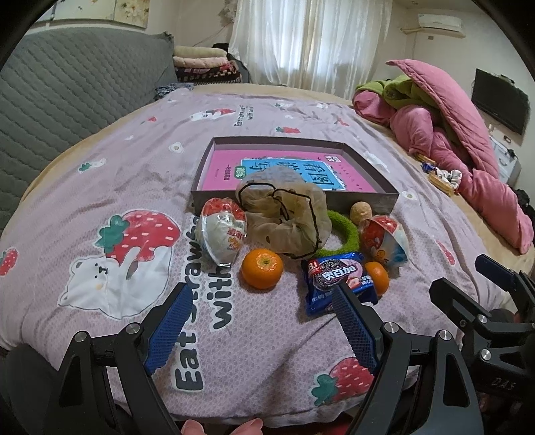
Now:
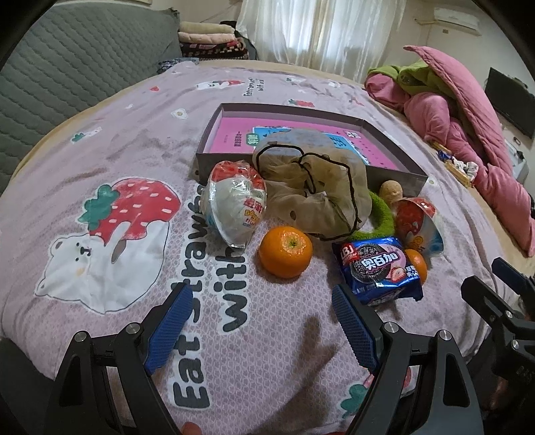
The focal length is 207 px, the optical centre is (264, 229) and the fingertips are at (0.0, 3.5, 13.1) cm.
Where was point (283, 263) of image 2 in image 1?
[258, 278]
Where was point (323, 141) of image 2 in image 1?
[293, 176]
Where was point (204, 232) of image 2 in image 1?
[199, 254]
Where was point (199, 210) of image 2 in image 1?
[195, 237]
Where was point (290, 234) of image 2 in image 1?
[263, 255]
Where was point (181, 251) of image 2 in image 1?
[181, 270]
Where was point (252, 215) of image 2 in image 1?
[235, 241]
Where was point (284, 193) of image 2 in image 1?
[261, 222]
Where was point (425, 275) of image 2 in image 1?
[386, 283]
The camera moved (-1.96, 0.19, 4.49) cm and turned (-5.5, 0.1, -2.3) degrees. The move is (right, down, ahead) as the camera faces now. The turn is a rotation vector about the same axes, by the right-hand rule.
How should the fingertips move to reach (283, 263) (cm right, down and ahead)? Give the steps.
Match in image 1: (258, 278)
Lens distortion: small
Without the rotation = (258, 278) rotated by (5.5, -0.1, 2.3) degrees = (256, 257)
Shift in x = 256 − 283 = -27 px
Pixels from centre = 256 − 264 = -8 px
Depth = (focal length × move right − pixels from centre × move ahead) ÷ shift = (207 × (-1.96) − (-8) × 4.49) ÷ (-27) = (-405.72 − (-35.92)) ÷ (-27) = -369.8 ÷ (-27) = 13.7 cm
Right of the camera = (x − centre x) × depth ÷ focal length = (283 − 264) × 13.7 ÷ 207 = 1.3 cm
Down from the camera = (y − centre y) × depth ÷ focal length = (263 − 229) × 13.7 ÷ 207 = 2.3 cm
From the fingertips = (right, down, depth) − fingertips = (1.3, 2.3, 13.7) − (0.0, 3.5, 13.1) = (1.3, -1.2, 0.6) cm
Would closing now pinch that exact spot? maybe
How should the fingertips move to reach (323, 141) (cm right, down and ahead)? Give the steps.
Match in image 1: (293, 176)
Lens distortion: too large to triangulate
Depth ≈ 16.6 cm
Right of the camera ≈ 5.2 cm
Down from the camera ≈ -7.8 cm
From the fingertips = (right, down, depth) − fingertips = (5.2, -7.8, 16.6) − (0.0, 3.5, 13.1) = (5.2, -11.3, 3.5) cm
Would closing now pinch that exact spot? no
